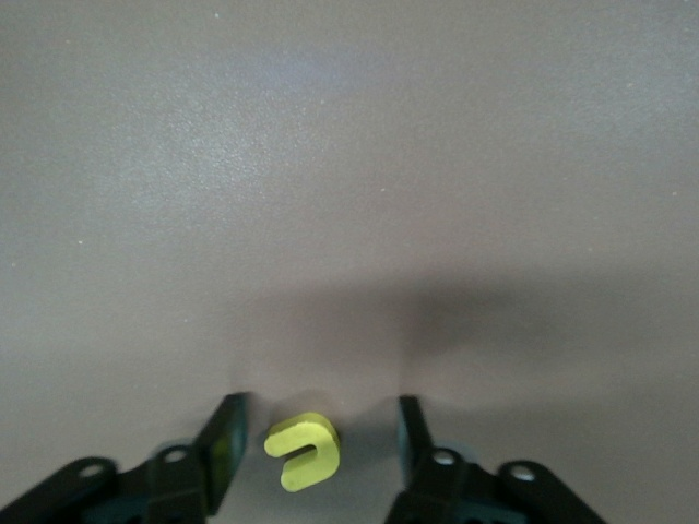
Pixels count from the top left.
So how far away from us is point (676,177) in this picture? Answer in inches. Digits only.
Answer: 5.8
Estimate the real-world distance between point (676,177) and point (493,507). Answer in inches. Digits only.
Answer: 5.1
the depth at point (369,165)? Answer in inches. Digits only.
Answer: 5.8
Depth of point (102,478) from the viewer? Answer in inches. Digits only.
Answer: 4.1
